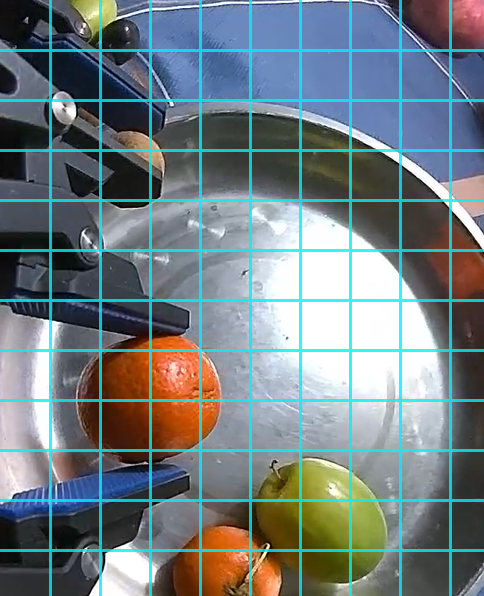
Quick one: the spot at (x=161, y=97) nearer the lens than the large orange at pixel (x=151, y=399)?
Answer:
No
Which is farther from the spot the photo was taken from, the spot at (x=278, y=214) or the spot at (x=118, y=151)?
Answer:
The spot at (x=278, y=214)
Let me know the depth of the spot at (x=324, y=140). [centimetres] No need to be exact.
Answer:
20 cm
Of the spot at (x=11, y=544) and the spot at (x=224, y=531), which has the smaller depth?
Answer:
The spot at (x=11, y=544)
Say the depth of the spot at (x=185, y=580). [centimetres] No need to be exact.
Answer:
12 cm
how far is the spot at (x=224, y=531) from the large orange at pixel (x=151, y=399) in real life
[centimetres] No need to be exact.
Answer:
6 cm
